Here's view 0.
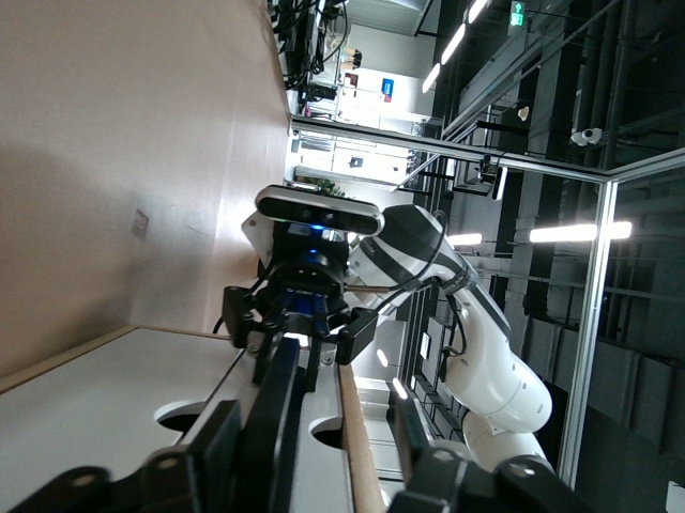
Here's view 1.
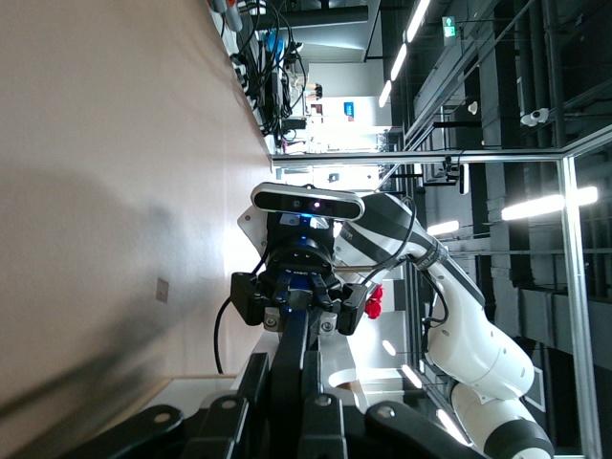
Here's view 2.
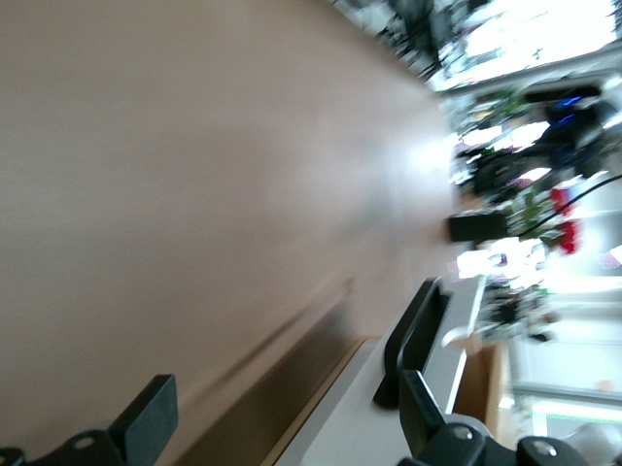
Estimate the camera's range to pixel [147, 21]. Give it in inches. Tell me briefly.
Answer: It's roughly 11.7 in from the lens.
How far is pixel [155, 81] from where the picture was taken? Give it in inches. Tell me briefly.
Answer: The depth is 11.8 in.
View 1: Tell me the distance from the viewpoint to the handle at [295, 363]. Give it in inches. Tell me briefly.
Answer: About 5.6 in.
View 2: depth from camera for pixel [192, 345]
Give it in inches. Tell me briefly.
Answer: Approximately 12.1 in.
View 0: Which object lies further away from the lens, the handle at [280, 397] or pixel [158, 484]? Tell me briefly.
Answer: The handle at [280, 397] is farther.
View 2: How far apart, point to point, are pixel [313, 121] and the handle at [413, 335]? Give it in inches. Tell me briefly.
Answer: They're about 12.4 in apart.
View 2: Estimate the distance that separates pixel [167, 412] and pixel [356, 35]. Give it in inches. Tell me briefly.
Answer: About 28.8 in.
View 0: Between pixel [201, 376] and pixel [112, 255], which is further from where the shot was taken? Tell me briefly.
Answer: It would be pixel [112, 255].
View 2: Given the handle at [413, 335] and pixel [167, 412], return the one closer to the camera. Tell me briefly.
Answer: Pixel [167, 412] is closer.
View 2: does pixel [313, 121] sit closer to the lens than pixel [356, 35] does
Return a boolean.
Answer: True
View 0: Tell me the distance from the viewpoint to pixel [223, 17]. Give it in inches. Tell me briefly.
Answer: 21.0 in from the camera.
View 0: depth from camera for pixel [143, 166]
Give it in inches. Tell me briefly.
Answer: 14.5 in or so.
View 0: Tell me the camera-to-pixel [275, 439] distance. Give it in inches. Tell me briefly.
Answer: It's about 5.6 in away.
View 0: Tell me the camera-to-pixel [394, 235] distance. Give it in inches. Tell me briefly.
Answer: Around 19.6 in.
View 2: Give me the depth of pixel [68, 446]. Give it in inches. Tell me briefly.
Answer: Depth: 4.0 in.
